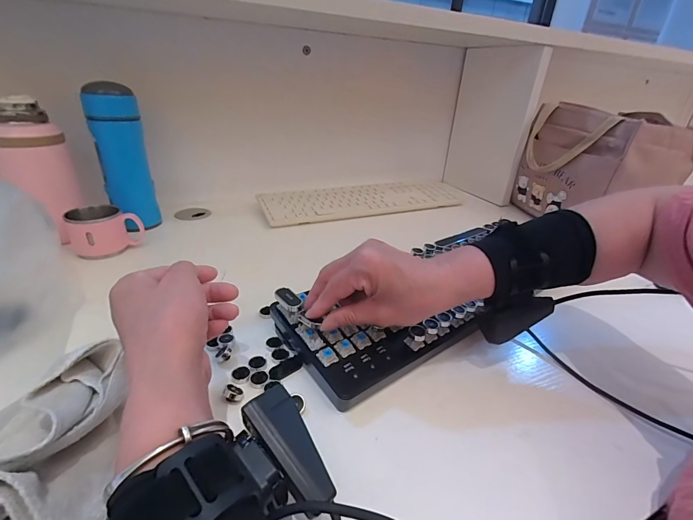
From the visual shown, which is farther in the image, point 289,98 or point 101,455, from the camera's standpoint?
point 289,98

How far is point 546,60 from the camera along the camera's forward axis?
64.3 cm

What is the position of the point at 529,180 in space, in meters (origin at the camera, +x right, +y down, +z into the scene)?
(0.379, -0.165, 0.702)

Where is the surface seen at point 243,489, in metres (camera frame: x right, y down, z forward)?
(-0.046, 0.103, 0.151)

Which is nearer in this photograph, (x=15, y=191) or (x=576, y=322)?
(x=15, y=191)

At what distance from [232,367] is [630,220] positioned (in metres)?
0.369

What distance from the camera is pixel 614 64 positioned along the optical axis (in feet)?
3.412

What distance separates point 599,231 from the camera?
11.62 inches

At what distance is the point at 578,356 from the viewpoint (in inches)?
13.87

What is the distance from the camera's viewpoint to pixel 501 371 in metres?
0.329

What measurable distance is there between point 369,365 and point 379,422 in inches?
1.81

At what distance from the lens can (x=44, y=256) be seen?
341mm

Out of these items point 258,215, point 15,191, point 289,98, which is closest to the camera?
point 15,191

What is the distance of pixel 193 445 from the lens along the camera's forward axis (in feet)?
0.524

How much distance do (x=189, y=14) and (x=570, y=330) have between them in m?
0.738

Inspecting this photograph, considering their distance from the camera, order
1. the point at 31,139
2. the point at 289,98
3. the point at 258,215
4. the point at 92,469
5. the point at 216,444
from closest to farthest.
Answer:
1. the point at 216,444
2. the point at 92,469
3. the point at 31,139
4. the point at 258,215
5. the point at 289,98

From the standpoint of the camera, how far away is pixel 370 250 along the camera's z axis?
270mm

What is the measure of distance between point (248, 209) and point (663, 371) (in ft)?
2.127

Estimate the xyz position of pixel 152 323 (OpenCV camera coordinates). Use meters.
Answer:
(-0.112, 0.037, 0.196)

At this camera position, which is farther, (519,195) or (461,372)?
(519,195)

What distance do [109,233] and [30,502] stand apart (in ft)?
1.282

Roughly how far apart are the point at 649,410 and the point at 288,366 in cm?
31.7

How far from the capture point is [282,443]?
0.189 m
